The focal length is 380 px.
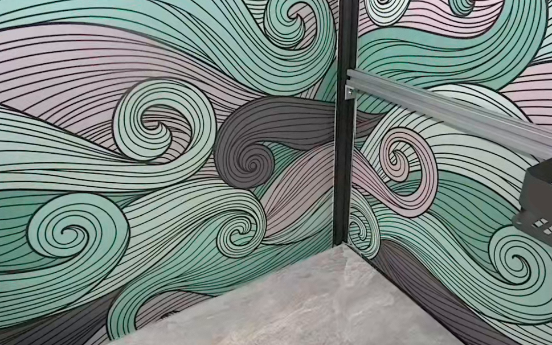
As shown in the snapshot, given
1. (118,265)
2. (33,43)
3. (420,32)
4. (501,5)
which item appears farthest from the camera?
(118,265)

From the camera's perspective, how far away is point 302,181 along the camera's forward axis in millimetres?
892

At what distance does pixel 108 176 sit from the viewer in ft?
2.302

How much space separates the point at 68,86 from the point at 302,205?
0.501m

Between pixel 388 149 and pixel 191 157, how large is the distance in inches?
15.39

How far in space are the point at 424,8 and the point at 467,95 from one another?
16.2cm

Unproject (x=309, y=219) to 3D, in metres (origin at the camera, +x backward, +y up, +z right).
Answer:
(-0.940, -0.110, 0.089)

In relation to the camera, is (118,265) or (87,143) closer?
(87,143)

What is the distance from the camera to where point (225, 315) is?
766mm

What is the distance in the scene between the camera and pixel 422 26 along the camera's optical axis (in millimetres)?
638

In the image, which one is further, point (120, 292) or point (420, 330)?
point (120, 292)

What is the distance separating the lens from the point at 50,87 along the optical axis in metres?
0.624

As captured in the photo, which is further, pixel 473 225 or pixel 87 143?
pixel 87 143

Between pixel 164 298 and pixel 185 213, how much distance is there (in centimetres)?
17.7

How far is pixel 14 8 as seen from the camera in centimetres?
57.6

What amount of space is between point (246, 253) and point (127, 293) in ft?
0.801

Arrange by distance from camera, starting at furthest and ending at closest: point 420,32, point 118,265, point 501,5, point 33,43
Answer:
point 118,265, point 420,32, point 33,43, point 501,5

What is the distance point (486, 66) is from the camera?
0.544m

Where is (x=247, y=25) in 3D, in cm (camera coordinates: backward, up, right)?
(-71.8, 24.4, -4.3)

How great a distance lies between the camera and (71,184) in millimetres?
681

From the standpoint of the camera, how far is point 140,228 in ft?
2.485

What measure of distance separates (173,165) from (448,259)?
0.539m

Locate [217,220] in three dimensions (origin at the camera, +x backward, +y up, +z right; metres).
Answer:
(-0.824, -0.094, -0.111)
